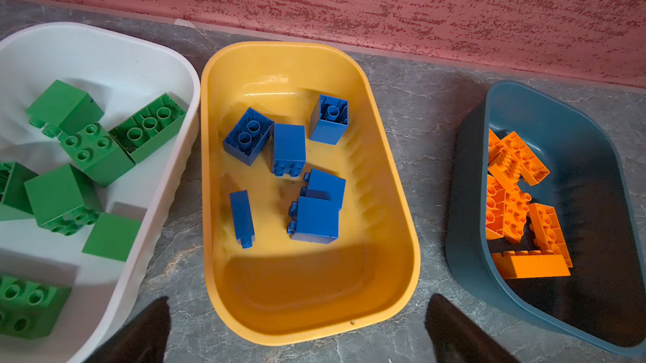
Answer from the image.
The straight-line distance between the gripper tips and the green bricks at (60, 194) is 21.7 centimetres.
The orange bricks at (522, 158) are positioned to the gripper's right.
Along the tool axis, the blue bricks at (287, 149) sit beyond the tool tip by 17.1 centimetres.
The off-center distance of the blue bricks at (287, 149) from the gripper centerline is 0.8 centimetres left.
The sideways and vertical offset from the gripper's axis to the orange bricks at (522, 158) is 29.7 centimetres right and 6.0 centimetres down.
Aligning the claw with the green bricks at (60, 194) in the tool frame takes 18.5 centimetres left and 2.4 centimetres down.
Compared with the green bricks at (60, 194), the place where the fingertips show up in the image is lower.
